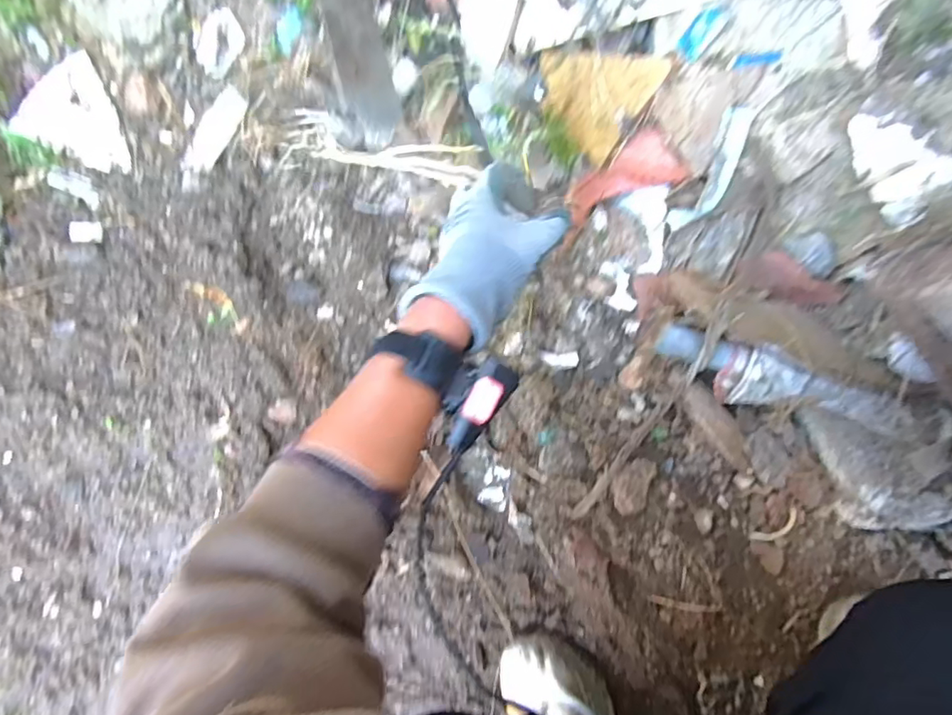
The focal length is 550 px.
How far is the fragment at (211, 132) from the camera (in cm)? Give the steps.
Endpoints: (238, 91), (181, 187)
Physical size ≈ 13.3 cm
Apparent size = √((238 − 181)² + (187 − 91)²) = 112 px
Depth = focal length × physical size / apparent size = 550 × 13.3 / 112 = 65.3 cm
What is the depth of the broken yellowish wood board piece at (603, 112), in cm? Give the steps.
Endpoints: (539, 69), (672, 69)
Physical size ≈ 13.4 cm
Apparent size = 672 − 539 = 133 px
Depth = focal length × physical size / apparent size = 550 × 13.4 / 133 = 55.4 cm
